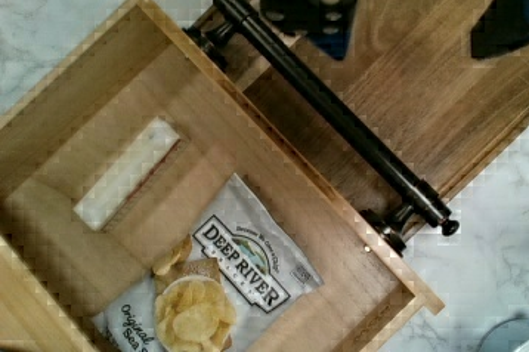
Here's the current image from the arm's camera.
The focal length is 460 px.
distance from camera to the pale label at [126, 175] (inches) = 16.3
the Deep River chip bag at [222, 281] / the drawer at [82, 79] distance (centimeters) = 21.8
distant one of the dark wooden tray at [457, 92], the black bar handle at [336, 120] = dark wooden tray
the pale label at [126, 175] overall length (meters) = 0.113
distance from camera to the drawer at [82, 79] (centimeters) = 40.5
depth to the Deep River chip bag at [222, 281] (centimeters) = 39.7
